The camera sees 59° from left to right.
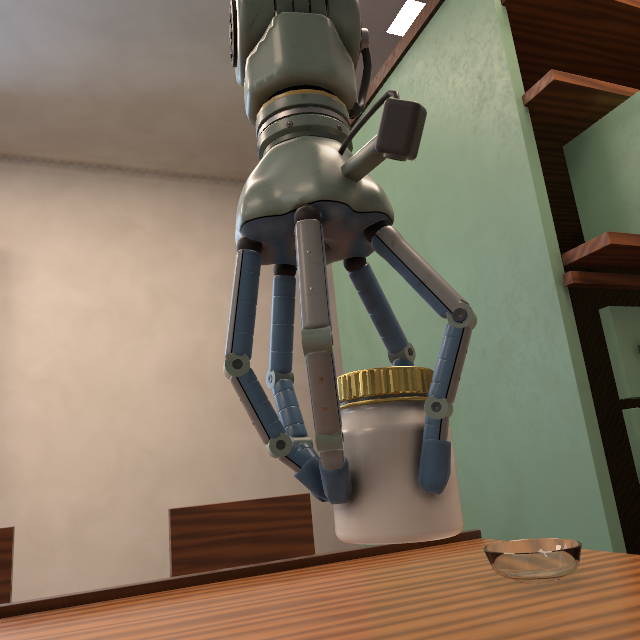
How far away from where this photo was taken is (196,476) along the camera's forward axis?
12.887ft

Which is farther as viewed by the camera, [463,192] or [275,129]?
[463,192]

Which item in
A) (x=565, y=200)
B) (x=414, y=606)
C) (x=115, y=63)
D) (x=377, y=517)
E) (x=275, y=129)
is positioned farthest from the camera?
(x=115, y=63)

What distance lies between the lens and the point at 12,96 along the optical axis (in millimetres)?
3446

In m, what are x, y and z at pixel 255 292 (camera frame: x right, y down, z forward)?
(-0.036, -0.015, 0.318)

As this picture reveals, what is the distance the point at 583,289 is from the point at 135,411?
9.751ft

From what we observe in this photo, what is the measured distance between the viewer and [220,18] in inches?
118.97

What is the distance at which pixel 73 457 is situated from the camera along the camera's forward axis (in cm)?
367.8

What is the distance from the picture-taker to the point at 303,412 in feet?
14.268

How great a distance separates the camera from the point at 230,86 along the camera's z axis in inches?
139.72

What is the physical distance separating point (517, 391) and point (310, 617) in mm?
1253

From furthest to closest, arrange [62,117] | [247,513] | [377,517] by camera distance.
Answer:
[62,117], [247,513], [377,517]

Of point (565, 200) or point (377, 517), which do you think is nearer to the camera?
point (377, 517)

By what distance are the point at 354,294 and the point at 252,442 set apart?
1.644 meters

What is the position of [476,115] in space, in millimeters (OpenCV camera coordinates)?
(583, -762, 2110)

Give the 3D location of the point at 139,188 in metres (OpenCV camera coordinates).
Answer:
(-1.389, -1.012, 4.360)

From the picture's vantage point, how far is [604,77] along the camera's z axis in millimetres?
2490

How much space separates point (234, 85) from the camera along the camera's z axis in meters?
3.543

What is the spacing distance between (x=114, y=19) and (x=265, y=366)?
96.75 inches

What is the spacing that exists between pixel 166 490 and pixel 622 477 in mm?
2790

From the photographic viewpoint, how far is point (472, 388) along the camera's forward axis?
211.5cm

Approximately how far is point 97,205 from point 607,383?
361.3cm

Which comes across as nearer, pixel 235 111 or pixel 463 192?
pixel 463 192
